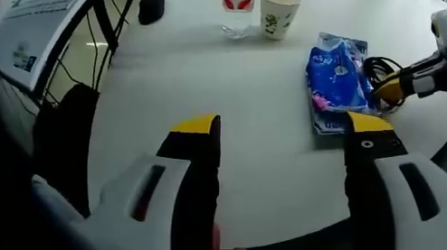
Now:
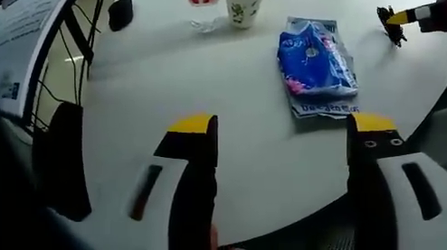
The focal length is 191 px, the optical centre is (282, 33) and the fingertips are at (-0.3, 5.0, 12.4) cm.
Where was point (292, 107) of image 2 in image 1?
[315, 123]
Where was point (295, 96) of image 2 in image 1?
[320, 112]
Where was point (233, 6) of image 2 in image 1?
[268, 16]
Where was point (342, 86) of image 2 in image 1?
[368, 107]
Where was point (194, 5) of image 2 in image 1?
[229, 11]
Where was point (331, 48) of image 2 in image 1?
[360, 68]
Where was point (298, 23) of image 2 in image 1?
[330, 39]
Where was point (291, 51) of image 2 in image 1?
[321, 67]
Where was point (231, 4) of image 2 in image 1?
[265, 14]
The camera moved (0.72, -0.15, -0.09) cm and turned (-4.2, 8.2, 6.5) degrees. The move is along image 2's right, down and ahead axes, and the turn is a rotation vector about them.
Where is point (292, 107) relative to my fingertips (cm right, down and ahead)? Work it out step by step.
In image 1: (315, 123)
Lens distortion: too large to triangulate
Depth by eye: about 23.3 cm
Right of the camera: about 1.3 cm
Down from the camera: about 9.6 cm
Offset = (right, down, depth) - fingertips = (1.3, 9.6, 23.3) - (-0.3, 5.0, 12.4) = (1.6, 4.6, 10.9) cm
Would closing now pinch that exact spot? no
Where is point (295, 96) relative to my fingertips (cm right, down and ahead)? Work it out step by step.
In image 1: (320, 112)
Lens distortion: small
Without the rotation = (320, 112) rotated by (4.2, -8.2, -6.5) degrees = (299, 92)
Shift in x = 299 - 295 = 4 px, too small to triangulate
Depth by eye: about 24.0 cm
Right of the camera: about 1.6 cm
Down from the camera: about 8.2 cm
Offset = (right, down, depth) - fingertips = (1.6, 8.2, 24.0) - (-0.3, 5.0, 12.4) = (1.9, 3.2, 11.6) cm
Would closing now pinch that exact spot? no
